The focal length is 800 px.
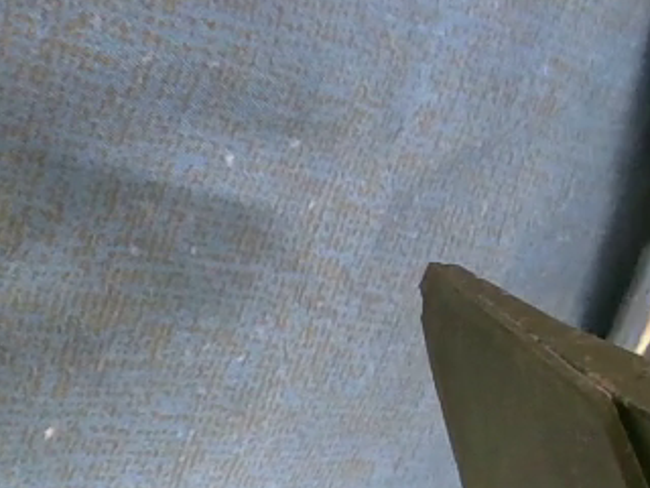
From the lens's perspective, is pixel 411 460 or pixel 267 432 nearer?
pixel 267 432

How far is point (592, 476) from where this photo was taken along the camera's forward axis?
88 mm

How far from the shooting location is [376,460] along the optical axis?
226mm

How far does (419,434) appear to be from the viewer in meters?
0.231

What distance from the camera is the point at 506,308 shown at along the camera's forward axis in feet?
0.395

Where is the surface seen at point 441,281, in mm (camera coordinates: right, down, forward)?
(19, 6, 140)

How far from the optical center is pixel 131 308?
0.165m

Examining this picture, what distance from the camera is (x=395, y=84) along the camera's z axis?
0.177m

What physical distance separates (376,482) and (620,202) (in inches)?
4.09

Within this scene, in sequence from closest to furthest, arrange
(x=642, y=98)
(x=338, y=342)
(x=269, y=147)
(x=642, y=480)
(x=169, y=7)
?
(x=642, y=480), (x=169, y=7), (x=269, y=147), (x=338, y=342), (x=642, y=98)

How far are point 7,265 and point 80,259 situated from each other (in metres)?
0.014

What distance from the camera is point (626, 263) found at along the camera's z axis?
0.248m

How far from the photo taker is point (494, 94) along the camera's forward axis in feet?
0.636

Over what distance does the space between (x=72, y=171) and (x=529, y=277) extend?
13.3 cm

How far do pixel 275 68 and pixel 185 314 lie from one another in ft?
0.185

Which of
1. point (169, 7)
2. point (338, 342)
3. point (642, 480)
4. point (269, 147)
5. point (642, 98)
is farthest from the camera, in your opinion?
point (642, 98)

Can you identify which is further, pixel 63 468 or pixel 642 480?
pixel 63 468

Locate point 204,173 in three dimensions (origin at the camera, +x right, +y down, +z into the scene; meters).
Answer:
(-0.025, -0.014, 0.161)

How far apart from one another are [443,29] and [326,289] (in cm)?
6.5

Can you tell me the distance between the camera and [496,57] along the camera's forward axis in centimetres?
19.0

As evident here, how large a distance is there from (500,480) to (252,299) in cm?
8.1

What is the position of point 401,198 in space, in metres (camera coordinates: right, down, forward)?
(0.017, -0.011, 0.192)

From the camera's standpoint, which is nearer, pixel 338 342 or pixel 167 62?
pixel 167 62
